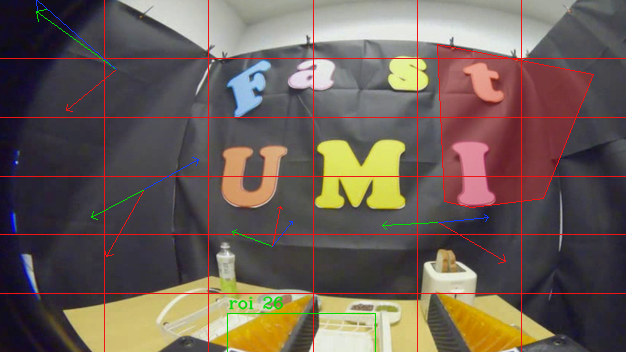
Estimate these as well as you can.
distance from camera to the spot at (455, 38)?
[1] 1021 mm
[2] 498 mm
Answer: 1
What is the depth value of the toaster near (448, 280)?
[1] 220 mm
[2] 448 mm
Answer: 2
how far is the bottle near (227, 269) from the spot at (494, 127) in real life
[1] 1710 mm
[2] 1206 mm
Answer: 2
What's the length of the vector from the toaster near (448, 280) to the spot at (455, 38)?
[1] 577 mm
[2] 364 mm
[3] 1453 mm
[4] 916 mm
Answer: 3
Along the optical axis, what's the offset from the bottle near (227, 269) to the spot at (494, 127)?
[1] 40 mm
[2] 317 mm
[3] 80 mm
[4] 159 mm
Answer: 4
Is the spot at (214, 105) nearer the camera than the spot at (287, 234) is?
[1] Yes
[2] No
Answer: 2
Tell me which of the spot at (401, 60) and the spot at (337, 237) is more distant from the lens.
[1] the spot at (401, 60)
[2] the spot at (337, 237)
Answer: 1
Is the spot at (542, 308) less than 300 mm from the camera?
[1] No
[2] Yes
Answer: 1
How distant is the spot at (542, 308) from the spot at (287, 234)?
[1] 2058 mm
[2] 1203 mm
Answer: 2
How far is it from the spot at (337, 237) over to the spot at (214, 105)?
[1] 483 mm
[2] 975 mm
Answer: 2
